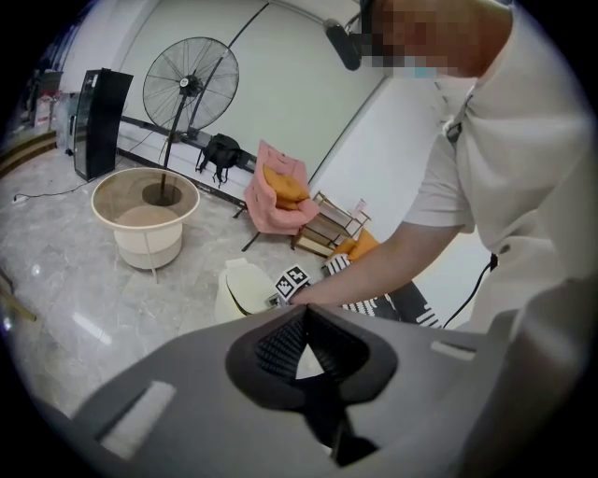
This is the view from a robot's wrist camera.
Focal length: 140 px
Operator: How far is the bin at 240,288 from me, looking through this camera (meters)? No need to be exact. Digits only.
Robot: 0.54
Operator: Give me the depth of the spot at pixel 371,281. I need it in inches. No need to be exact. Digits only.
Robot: 12
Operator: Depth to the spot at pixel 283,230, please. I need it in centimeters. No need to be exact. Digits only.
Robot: 134
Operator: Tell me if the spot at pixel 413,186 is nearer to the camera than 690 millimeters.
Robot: nope
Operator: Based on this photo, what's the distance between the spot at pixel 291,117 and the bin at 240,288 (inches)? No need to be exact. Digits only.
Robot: 74
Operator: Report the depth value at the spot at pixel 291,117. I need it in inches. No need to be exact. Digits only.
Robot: 55
